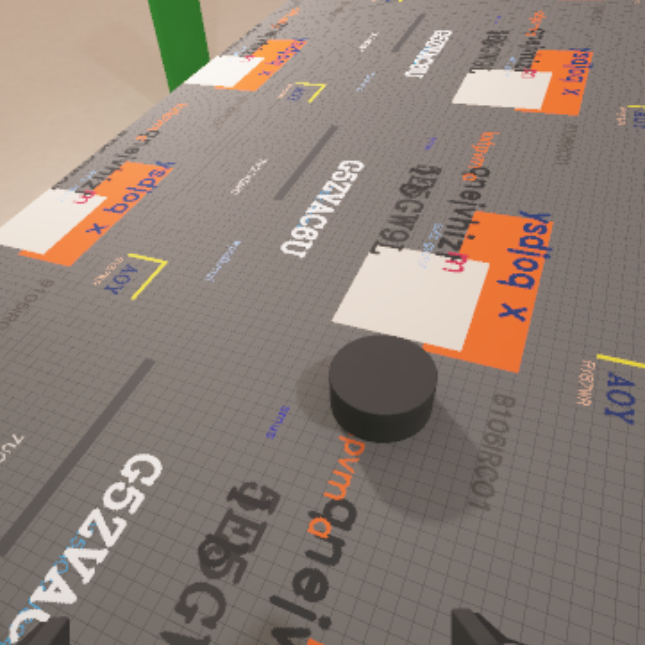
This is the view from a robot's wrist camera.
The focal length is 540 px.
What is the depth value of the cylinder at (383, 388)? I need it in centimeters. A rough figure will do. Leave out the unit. 28
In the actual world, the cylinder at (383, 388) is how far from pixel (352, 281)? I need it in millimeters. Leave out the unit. 122
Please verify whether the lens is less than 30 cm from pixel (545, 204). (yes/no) No
